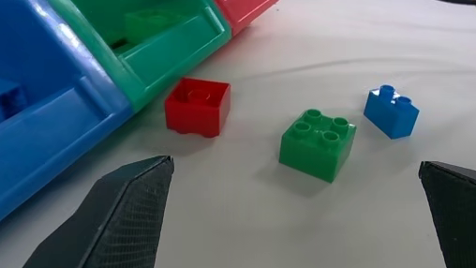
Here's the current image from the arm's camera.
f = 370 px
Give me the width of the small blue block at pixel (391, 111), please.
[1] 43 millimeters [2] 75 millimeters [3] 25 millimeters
[3] 25 millimeters
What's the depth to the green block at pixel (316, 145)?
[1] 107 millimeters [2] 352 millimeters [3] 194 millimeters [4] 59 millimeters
[3] 194 millimeters
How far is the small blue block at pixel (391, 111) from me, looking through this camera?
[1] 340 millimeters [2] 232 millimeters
[2] 232 millimeters
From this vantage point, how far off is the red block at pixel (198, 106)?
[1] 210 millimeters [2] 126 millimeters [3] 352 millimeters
[1] 210 millimeters
